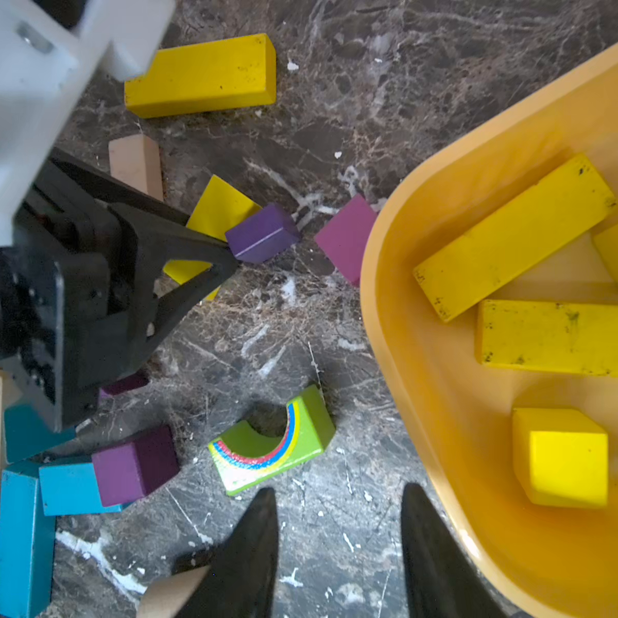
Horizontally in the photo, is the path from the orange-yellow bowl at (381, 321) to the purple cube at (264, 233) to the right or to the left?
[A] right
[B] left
B
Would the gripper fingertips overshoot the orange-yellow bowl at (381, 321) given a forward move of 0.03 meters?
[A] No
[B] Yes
A
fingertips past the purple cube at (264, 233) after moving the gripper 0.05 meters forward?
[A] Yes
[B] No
B
